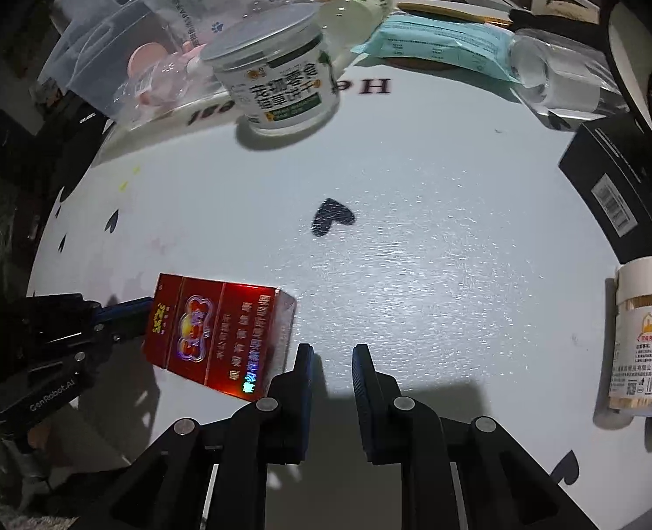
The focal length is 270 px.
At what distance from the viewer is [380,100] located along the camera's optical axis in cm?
17.8

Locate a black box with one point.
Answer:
(622, 189)

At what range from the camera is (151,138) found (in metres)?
0.264

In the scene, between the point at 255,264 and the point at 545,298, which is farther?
the point at 255,264

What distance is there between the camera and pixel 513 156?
13.5 centimetres

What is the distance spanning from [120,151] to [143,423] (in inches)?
14.52

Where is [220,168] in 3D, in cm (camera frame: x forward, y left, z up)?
(19.3, 8.3, 7.7)

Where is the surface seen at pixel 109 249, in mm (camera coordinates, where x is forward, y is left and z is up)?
(209, 219, 20)

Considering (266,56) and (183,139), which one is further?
(183,139)

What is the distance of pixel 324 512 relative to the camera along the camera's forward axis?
9.4 cm

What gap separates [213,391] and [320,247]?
0.335 ft

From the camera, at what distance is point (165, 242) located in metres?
0.182

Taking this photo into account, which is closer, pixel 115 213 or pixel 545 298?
pixel 545 298

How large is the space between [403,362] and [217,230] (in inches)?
5.49

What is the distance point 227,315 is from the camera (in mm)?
118

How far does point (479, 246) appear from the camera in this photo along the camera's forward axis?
0.405 ft

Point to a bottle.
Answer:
(642, 342)

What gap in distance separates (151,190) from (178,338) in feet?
0.567

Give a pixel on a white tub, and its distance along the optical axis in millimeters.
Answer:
(276, 79), 142 millimeters

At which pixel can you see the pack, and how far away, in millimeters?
(217,333), 117 millimeters

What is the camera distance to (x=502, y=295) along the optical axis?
11.2cm
